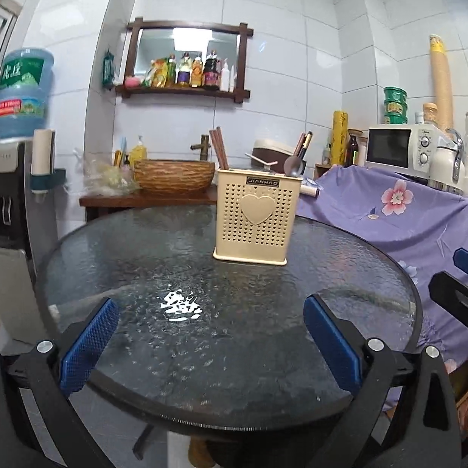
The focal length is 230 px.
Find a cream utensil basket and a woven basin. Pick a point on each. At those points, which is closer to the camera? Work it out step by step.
Cream utensil basket: at (257, 204), depth: about 37.0 cm
Woven basin: at (160, 176), depth: about 91.3 cm
Comparison: 37.0 < 91.3
Answer: cream utensil basket
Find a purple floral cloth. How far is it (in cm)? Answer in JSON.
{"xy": [387, 214], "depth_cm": 73.4}
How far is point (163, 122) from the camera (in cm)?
122.2
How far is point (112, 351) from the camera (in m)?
0.193
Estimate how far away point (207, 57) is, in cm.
104.2
